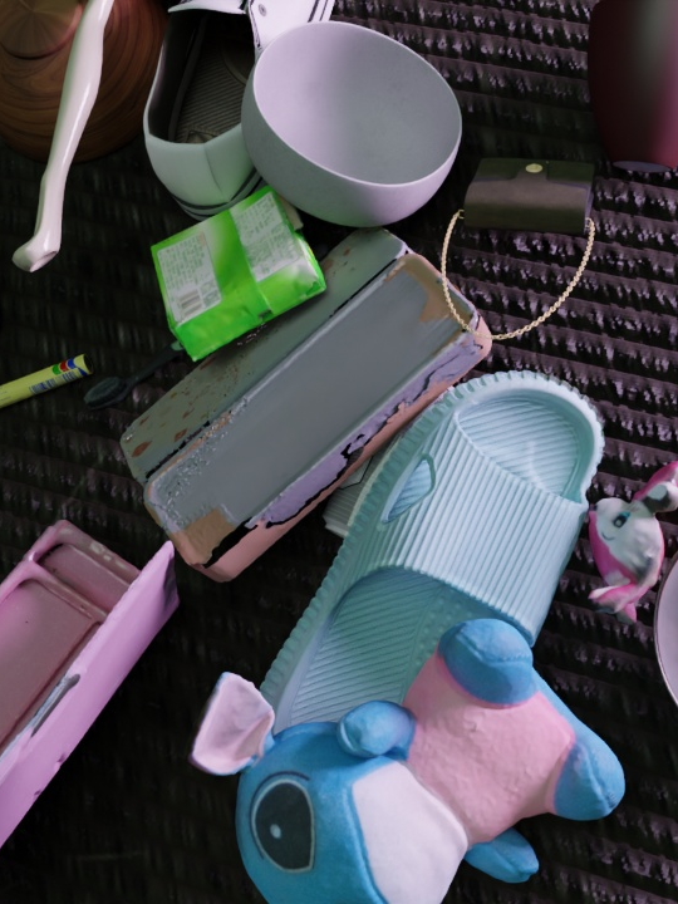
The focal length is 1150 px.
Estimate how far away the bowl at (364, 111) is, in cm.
70.9
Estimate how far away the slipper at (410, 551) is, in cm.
63.3
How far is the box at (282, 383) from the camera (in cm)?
68.0
